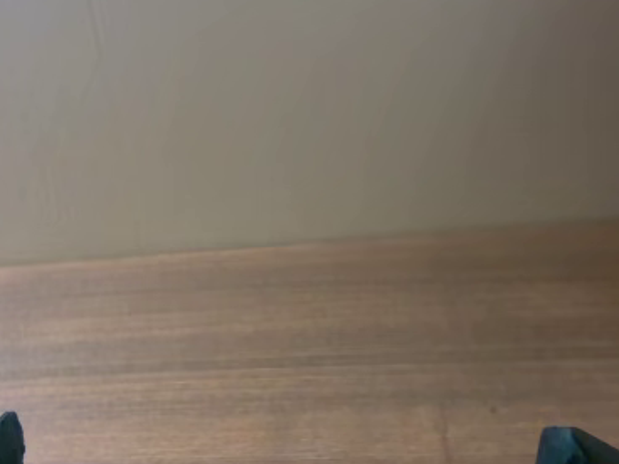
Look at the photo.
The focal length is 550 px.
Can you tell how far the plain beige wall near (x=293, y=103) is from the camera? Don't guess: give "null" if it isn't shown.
0.573 m.
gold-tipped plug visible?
Nope.
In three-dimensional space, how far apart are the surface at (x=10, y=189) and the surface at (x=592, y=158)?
0.648 m.
